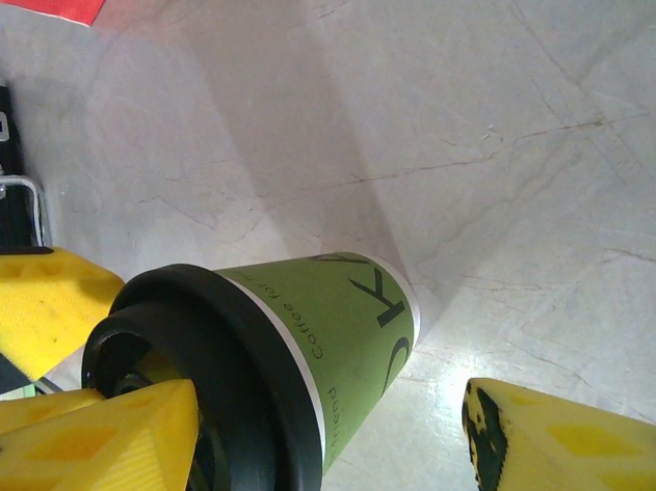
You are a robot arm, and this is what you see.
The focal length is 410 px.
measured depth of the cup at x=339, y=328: 0.13 m.
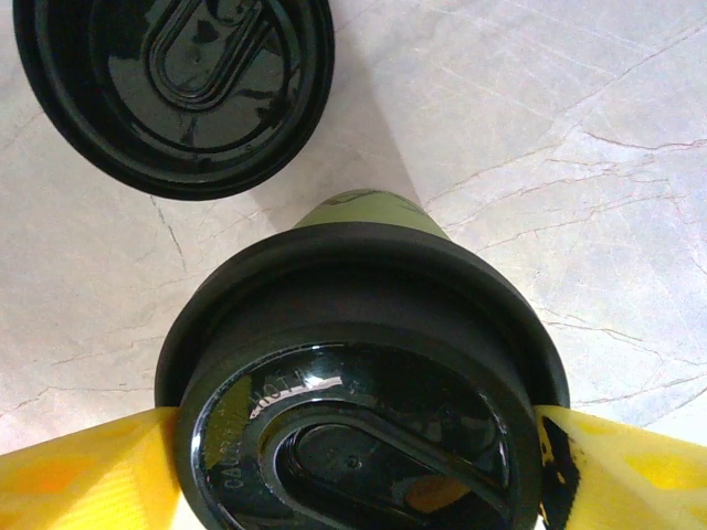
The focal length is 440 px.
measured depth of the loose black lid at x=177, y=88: 0.14 m.
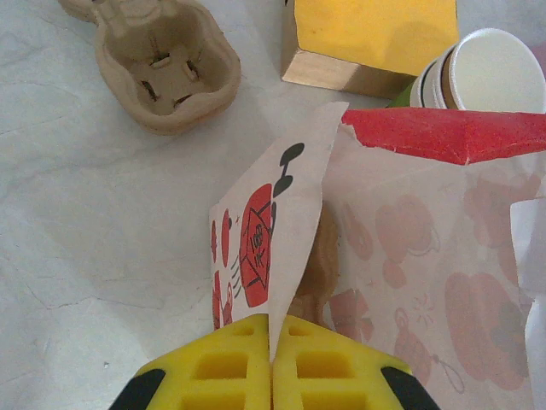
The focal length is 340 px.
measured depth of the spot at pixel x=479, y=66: 0.25 m.
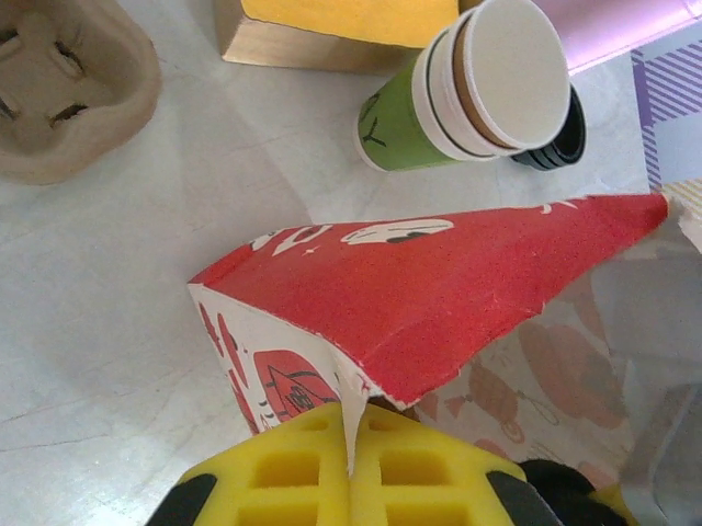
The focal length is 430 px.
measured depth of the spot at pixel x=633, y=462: 0.10 m.
